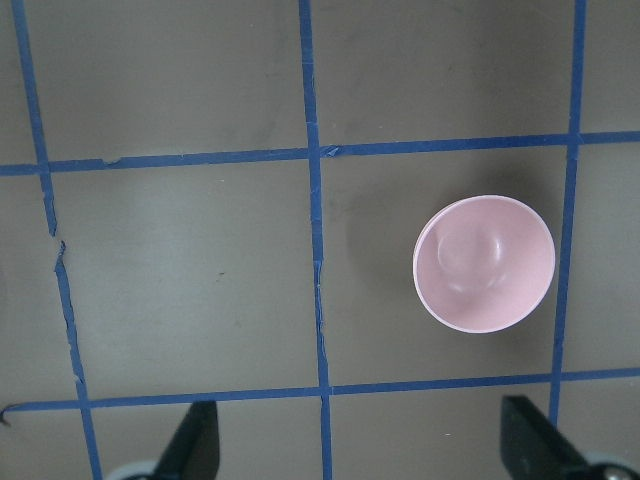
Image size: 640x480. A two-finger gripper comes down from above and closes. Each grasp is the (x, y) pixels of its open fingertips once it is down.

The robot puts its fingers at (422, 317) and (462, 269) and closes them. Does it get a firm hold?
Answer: Yes

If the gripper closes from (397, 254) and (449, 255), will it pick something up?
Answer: Yes

